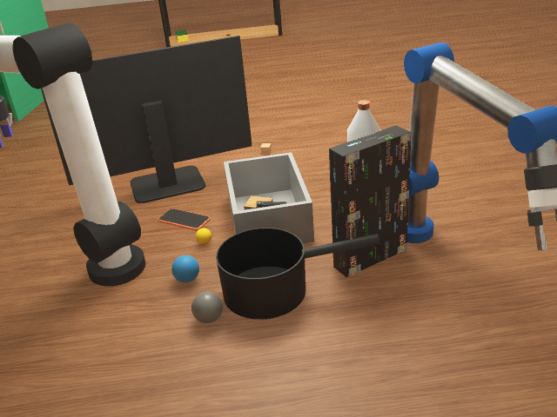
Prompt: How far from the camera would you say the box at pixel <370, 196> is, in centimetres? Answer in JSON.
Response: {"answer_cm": 139}

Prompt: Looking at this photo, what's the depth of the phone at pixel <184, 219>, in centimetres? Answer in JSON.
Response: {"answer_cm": 174}

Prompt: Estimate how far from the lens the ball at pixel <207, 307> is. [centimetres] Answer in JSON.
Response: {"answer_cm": 132}

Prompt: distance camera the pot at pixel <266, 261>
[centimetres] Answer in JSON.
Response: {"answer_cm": 151}

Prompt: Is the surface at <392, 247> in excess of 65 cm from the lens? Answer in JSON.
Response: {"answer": true}

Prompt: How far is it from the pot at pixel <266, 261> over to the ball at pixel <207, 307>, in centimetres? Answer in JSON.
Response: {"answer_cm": 24}

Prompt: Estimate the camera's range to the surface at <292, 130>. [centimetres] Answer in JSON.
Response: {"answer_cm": 222}

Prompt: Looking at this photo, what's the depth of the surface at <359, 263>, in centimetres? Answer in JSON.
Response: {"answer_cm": 147}

